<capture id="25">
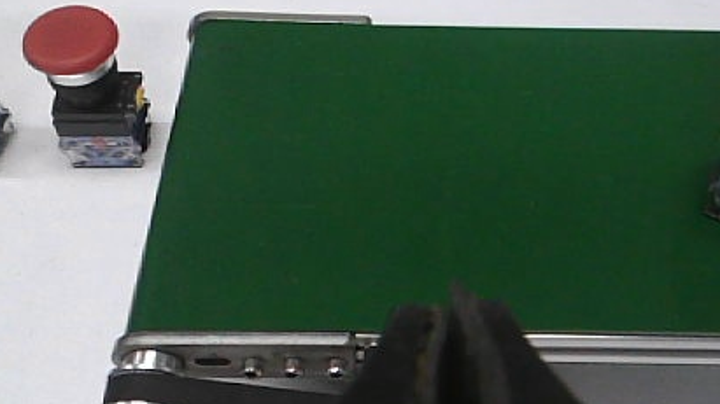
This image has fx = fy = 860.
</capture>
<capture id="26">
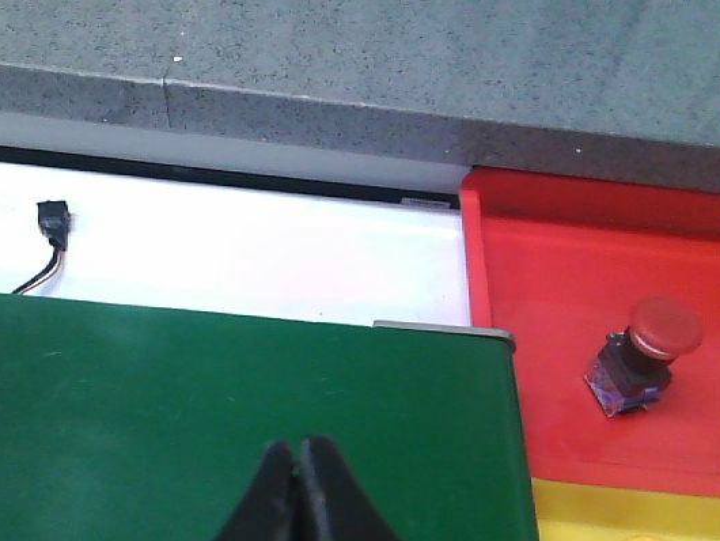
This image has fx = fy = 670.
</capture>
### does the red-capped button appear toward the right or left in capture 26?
Right

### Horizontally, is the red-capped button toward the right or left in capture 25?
Left

